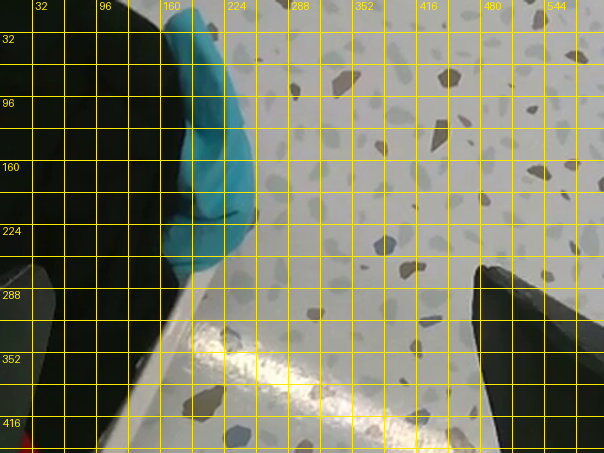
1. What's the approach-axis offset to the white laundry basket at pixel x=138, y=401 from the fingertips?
1.9 inches
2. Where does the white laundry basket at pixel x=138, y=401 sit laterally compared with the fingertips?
left 2.3 inches
